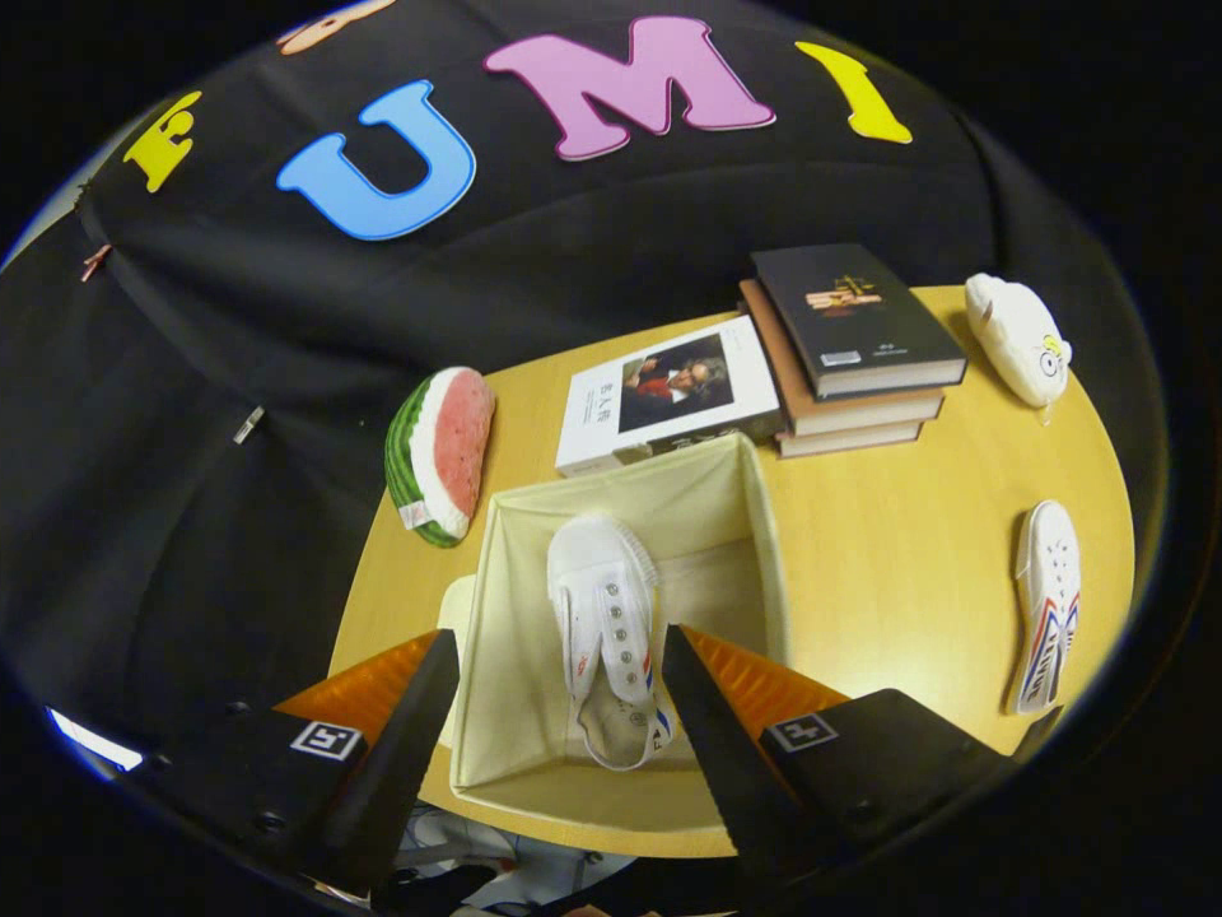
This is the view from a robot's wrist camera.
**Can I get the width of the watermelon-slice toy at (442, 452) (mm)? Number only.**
143

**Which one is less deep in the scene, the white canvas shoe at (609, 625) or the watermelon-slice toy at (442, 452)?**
white canvas shoe

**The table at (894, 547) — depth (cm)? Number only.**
29.9

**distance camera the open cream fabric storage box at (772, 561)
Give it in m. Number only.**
0.208

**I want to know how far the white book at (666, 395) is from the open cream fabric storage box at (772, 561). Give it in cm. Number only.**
29.8

